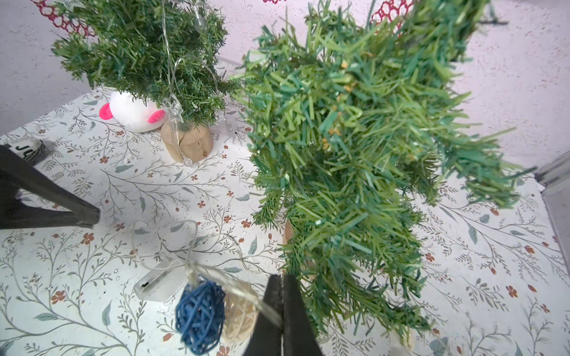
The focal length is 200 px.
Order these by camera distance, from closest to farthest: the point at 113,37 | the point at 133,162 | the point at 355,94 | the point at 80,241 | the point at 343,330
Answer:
1. the point at 355,94
2. the point at 113,37
3. the point at 343,330
4. the point at 80,241
5. the point at 133,162

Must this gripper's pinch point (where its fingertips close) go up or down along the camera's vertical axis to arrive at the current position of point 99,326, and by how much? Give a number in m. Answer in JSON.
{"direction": "down", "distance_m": 0.138}

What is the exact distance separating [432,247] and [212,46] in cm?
47.7

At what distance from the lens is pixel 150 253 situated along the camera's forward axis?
0.320 m

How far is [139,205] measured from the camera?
364 mm

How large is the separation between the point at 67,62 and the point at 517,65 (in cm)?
75.5

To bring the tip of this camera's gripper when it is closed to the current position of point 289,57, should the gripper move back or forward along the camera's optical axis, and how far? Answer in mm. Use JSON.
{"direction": "forward", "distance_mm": 27}

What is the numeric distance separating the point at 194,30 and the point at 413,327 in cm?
38.6

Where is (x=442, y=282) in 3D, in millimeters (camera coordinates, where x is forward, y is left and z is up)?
(326, -263, -167)

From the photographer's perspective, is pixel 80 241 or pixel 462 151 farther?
pixel 80 241

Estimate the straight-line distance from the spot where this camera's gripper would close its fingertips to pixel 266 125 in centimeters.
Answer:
8.0

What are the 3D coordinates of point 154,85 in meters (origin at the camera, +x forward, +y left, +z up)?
(0.251, 0.162, 0.105)

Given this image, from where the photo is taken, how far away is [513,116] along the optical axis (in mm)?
471

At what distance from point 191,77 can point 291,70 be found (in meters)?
0.207

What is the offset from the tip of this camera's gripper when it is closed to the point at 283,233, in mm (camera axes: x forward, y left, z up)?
(260, -1, -48)

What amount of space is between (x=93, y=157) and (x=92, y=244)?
190mm

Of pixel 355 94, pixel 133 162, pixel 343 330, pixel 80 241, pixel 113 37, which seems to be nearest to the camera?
pixel 355 94

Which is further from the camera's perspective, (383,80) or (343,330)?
(343,330)

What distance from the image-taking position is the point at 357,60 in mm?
101

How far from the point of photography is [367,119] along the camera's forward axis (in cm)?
10.7

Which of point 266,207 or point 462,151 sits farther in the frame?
point 266,207

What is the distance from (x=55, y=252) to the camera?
31.0 cm

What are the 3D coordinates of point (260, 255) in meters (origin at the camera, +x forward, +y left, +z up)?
(0.331, 0.037, -0.126)

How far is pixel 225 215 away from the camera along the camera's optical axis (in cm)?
36.6

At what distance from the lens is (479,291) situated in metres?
0.322

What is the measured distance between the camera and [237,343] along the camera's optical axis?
26.1cm

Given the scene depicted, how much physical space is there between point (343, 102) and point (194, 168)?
385 mm
